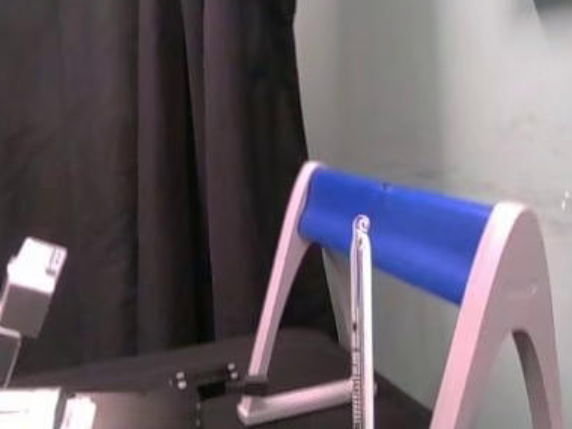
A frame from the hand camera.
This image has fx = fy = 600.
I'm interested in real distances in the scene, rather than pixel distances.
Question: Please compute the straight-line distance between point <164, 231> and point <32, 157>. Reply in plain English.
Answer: My estimate is 33.9 centimetres.

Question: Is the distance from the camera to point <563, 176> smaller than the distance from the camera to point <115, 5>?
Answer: Yep

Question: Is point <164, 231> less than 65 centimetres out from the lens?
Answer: Nope

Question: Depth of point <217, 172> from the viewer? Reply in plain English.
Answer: That's 100.5 centimetres.

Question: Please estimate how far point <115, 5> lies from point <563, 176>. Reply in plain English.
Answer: approx 86.7 centimetres

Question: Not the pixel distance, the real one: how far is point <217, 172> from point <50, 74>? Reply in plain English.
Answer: It's about 45.6 centimetres.

